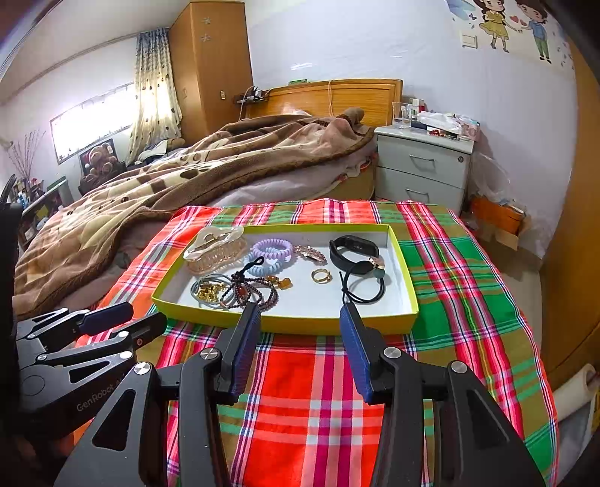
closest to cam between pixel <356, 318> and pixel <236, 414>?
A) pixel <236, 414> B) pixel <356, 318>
B

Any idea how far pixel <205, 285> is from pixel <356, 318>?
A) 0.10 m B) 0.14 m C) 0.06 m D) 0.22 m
D

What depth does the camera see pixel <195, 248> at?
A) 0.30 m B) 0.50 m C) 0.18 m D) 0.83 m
A

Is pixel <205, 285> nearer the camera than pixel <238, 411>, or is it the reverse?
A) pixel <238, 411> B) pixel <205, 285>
A

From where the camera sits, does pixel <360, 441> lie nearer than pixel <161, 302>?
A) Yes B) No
A

